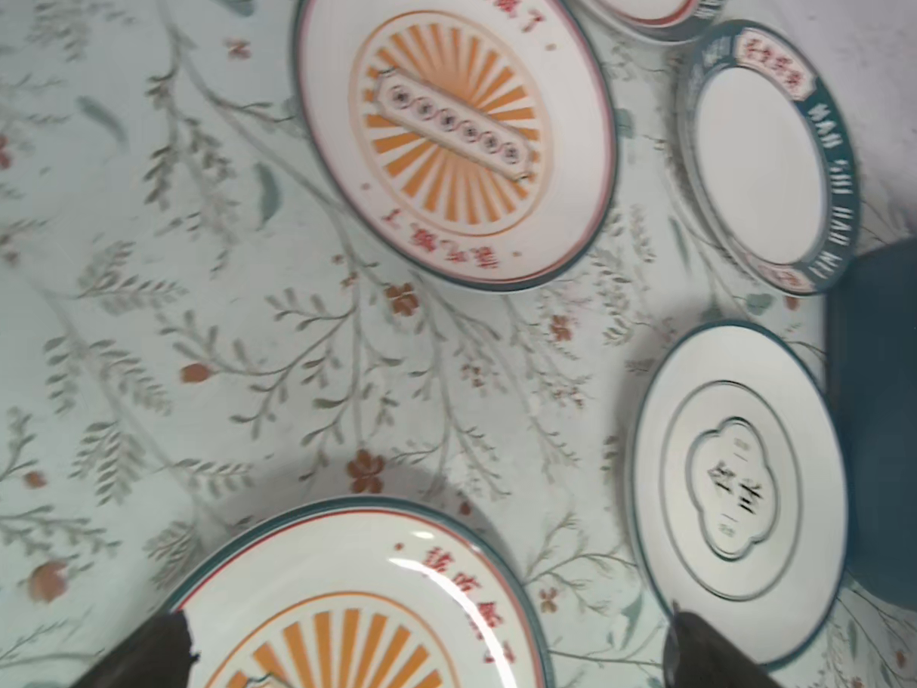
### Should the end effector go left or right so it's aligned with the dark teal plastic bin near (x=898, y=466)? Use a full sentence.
To center on the dark teal plastic bin, the arm must translate right.

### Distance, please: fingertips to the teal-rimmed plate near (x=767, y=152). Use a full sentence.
The gap between the jaw tips and the teal-rimmed plate near (x=767, y=152) is about 40.6 cm.

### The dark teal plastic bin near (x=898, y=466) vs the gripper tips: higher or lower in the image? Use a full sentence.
The dark teal plastic bin near (x=898, y=466) is higher in the image.

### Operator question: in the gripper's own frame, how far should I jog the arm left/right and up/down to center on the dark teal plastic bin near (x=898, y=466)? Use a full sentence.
The sideways and vertical offset from the gripper's axis to the dark teal plastic bin near (x=898, y=466) is 27.7 cm right and 9.9 cm down.

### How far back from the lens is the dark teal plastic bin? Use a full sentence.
The dark teal plastic bin lies at roughly 29.2 cm from the camera.

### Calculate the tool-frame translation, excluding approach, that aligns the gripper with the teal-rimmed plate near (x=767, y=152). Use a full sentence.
The sideways and vertical offset from the gripper's axis to the teal-rimmed plate near (x=767, y=152) is 24.9 cm right and 4.6 cm up.

